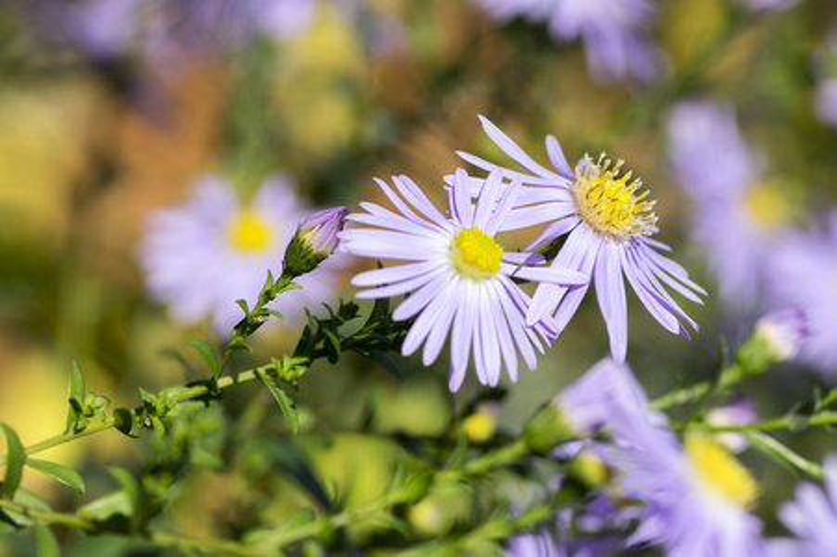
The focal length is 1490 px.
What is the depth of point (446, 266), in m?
0.132
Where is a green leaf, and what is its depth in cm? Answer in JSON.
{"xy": [782, 453], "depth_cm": 15.0}
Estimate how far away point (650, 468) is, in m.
0.154
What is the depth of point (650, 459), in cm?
15.2
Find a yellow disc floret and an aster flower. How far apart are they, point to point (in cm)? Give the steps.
Yellow disc floret: at (611, 199), depth ≈ 14.0 cm
Aster flower: at (596, 240), depth ≈ 13.8 cm
Gap in the image plane ≈ 0.4 cm
Depth gap = 14.0 - 13.8 = 0.2 cm
Straight-line distance = sqrt(gap in the image plane^2 + depth gap^2) = sqrt(0.4^2 + 0.2^2) = 0.4 cm
